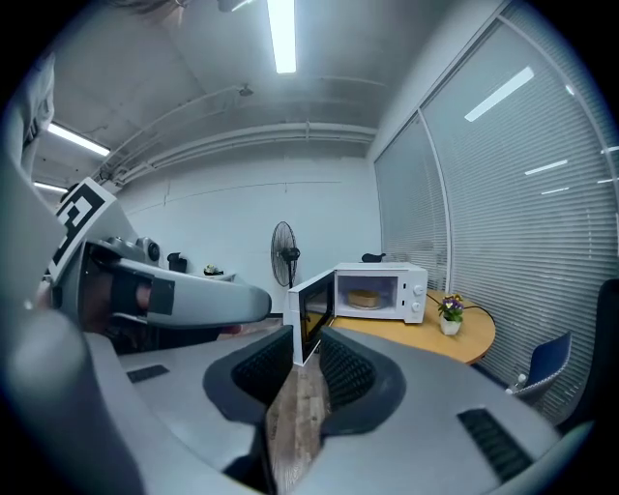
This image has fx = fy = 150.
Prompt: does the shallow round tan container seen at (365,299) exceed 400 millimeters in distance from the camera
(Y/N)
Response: Y.

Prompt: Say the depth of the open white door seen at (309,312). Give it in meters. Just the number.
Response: 0.423

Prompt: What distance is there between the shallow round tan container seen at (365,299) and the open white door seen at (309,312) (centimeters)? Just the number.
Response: 37.8

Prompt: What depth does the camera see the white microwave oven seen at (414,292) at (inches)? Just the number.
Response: 20.6

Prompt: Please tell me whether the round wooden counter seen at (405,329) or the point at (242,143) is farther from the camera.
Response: point at (242,143)

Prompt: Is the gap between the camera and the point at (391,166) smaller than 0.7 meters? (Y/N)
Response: N.

